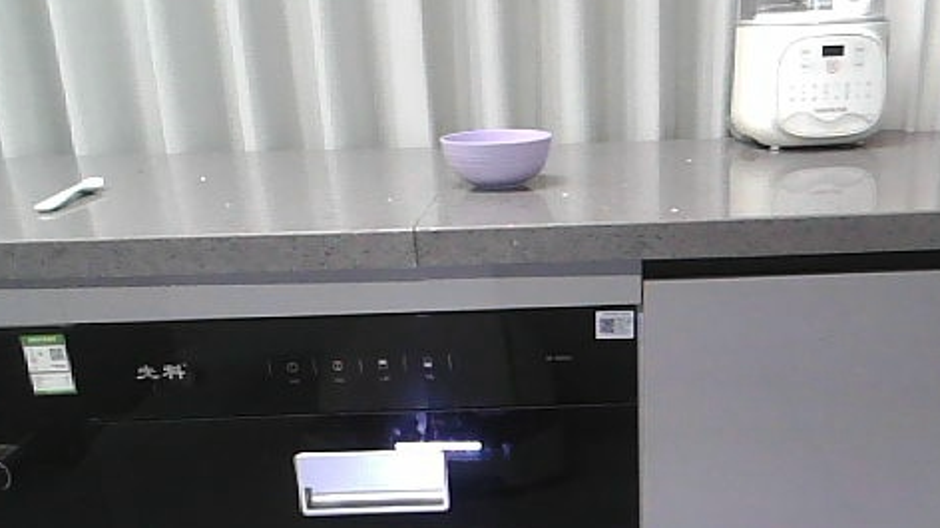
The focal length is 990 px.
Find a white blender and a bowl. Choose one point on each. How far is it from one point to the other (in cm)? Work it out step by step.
White blender: at (811, 34), depth: about 130.8 cm
Bowl: at (492, 158), depth: about 112.2 cm
Offset in the image plane: about 45.3 cm
Depth offset = 130.8 - 112.2 = 18.6 cm
Total distance = sqrt(offset in the image plane^2 + depth offset^2) = sqrt(45.3^2 + 18.6^2) = 49.0 cm
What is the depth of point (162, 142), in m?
1.591
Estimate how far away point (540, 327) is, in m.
1.020
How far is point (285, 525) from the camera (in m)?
1.102
